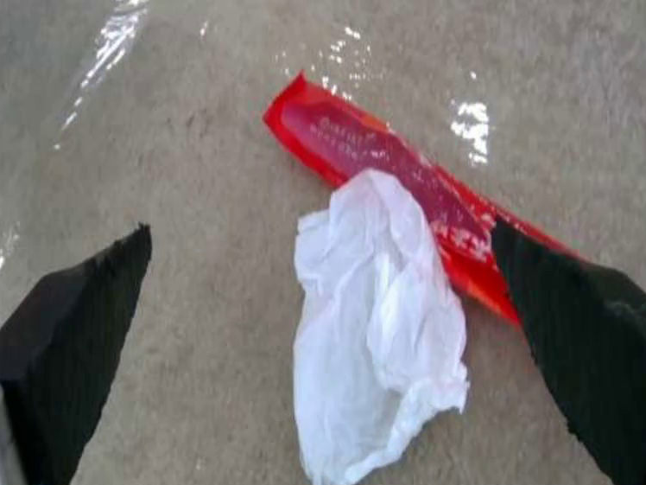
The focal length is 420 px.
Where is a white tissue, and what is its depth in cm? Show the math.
Location: (376, 329)
Edge pixels: (296, 334), (466, 328)
Apparent size = sqrt((466 - 296)^2 + (334 - 328)^2) = 170 px
True size: about 7.7 cm
Depth = focal length * true size / apparent size = 420 * 7.7 / 170 = 19.0 cm
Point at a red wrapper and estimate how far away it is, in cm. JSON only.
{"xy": [427, 190], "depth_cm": 20.8}
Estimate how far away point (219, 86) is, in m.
0.290
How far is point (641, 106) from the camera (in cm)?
20.6
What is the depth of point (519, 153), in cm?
21.7
